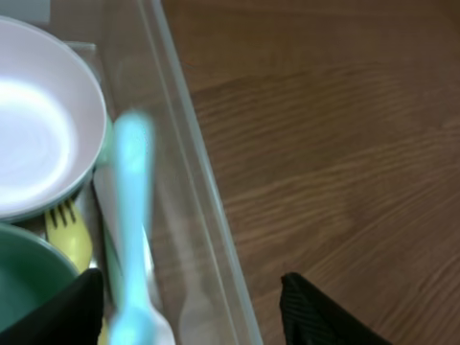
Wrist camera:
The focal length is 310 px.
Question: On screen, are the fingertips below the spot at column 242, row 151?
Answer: Yes.

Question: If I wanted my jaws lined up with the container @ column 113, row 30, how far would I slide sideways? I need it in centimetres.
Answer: 6.3 centimeters to the left.

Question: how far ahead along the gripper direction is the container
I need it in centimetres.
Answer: 19.5 centimeters.

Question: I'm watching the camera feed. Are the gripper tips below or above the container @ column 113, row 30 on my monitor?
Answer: Below.

